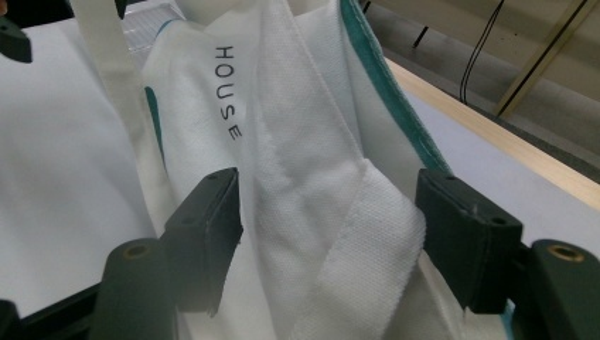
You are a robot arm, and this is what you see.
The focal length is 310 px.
please estimate depth for the thick folded strap near (354, 261) Answer: About 3.6 in
What's the distance from my viewpoint to point (347, 160)? Answer: About 4.3 in
What's the 3D distance point (398, 166) to point (79, 125)? Answer: About 14.7 in
What's the depth of point (365, 247) in this frame? Answer: About 3.6 in
